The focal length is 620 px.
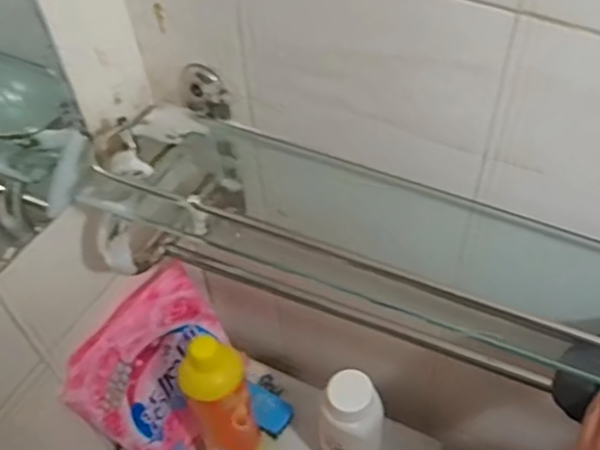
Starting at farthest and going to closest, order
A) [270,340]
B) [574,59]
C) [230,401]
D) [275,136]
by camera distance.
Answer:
1. [270,340]
2. [230,401]
3. [275,136]
4. [574,59]

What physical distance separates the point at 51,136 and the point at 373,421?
1.265ft

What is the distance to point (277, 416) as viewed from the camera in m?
0.746

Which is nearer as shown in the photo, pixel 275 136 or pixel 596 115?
pixel 596 115

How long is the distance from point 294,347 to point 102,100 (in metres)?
0.449

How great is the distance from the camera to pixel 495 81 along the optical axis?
401mm

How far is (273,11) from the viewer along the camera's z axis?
0.451m

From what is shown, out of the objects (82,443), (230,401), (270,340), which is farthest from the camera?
(270,340)

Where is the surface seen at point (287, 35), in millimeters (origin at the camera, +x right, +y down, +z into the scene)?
(-8, -141, 462)

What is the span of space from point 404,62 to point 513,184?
126mm

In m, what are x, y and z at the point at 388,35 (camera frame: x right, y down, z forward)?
(0.062, -0.132, 0.421)

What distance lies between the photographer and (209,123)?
53.4 cm

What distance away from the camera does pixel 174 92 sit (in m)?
0.567

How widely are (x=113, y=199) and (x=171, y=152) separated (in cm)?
5.9

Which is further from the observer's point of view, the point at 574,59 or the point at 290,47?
the point at 290,47

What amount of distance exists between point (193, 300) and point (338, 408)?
0.662 ft

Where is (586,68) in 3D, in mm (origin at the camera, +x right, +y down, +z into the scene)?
(179, -98, 361)

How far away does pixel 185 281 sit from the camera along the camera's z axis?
0.687 metres

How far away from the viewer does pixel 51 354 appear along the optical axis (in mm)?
588

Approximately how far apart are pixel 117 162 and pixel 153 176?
30mm

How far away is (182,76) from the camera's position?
21.45 inches

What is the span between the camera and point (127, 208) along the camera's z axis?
48.1 centimetres

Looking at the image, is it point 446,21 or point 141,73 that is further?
point 141,73
